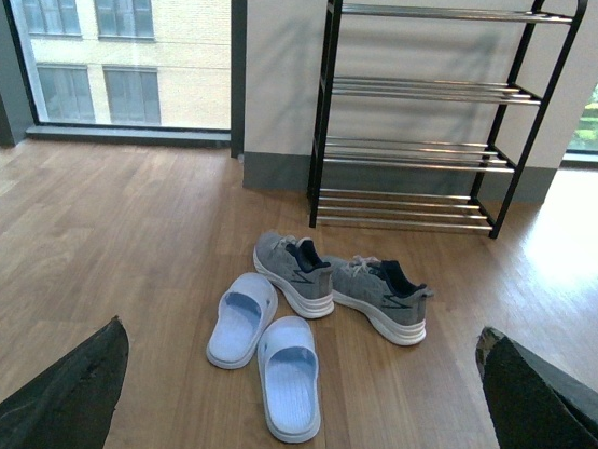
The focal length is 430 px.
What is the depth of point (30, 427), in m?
0.067
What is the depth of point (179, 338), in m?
0.800
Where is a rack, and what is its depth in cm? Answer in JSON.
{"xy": [419, 155], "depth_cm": 127.9}
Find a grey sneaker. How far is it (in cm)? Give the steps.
Position in the image: (288, 260)
Edge pixels: (280, 288), (317, 254)
Size in pixels = sqrt((317 - 280)^2 + (288 - 254)^2) = 50 px
Physical size: about 10.5 cm
Distance from the camera = focal length * physical size / size in pixels = 430 * 10.5 / 50 = 90.3 cm
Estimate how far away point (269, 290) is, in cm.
86.7
